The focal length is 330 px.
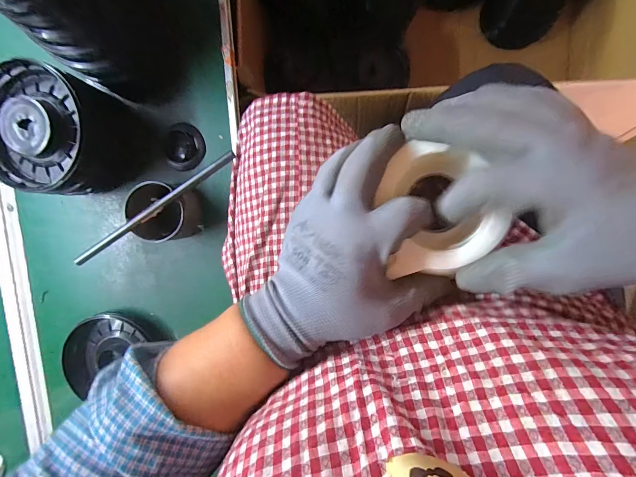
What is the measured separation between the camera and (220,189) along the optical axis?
43.7 centimetres

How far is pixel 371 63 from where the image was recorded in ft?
2.09

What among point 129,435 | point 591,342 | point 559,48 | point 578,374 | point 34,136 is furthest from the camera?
point 559,48

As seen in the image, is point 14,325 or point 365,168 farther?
point 14,325

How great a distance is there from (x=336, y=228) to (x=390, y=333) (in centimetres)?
8.6

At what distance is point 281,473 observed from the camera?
16.0 centimetres

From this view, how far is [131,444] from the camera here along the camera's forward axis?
19.9 cm

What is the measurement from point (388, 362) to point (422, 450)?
0.07 meters

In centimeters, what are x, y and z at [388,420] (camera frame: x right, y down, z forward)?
(3.6, 9.1, 16.5)

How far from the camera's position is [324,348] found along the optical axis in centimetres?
24.0

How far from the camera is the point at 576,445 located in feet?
0.44

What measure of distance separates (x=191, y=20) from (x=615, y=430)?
519 mm

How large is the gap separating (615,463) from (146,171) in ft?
1.67

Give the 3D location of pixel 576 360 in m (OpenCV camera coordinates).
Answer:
(0.127, 0.060, 0.161)

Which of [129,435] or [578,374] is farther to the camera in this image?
[129,435]

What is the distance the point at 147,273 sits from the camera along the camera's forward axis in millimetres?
463

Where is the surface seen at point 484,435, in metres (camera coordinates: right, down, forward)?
(0.080, 0.094, 0.157)

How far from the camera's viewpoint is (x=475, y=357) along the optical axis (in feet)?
0.61

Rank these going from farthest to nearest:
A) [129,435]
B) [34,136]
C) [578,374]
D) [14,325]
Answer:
[14,325]
[34,136]
[129,435]
[578,374]

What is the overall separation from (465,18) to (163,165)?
698mm

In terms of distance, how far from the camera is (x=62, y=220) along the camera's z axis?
0.46m

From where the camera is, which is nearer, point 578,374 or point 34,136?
point 578,374

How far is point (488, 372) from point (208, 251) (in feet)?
1.25
